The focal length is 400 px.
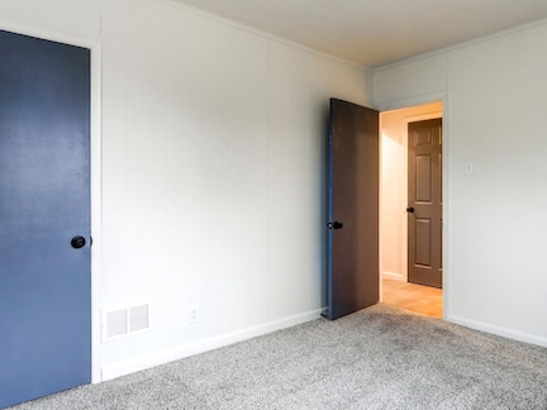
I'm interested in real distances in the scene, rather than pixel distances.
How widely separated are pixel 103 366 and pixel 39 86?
1719 millimetres

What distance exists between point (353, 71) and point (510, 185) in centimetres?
194

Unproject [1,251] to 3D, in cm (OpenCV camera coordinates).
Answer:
(-144, 24, 240)

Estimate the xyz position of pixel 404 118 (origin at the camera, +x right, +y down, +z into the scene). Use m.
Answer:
(1.79, -1.18, 5.23)

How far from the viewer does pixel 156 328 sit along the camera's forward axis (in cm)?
293

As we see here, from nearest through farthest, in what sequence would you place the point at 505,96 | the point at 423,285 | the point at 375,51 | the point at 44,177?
the point at 44,177 < the point at 505,96 < the point at 375,51 < the point at 423,285

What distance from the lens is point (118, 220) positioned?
2737 mm

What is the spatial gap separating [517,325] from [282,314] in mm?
1954

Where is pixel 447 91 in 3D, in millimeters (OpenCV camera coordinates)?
(1610, -1048, 3495)

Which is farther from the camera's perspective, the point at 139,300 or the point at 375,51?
the point at 375,51

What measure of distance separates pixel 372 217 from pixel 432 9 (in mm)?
2053

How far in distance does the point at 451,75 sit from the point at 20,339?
3.70m

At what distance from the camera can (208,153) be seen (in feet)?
10.2

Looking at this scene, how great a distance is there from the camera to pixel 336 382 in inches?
99.7

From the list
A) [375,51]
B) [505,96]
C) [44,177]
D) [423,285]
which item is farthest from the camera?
[423,285]

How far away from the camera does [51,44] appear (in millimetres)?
2482

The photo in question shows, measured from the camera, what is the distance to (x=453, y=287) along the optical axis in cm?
352

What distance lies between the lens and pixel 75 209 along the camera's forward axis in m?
2.59

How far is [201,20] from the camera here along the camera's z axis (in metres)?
3.03

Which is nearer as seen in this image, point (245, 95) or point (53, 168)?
point (53, 168)

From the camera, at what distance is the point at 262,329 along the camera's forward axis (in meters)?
3.45

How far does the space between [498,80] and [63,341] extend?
3.63m

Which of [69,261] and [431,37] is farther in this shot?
[431,37]
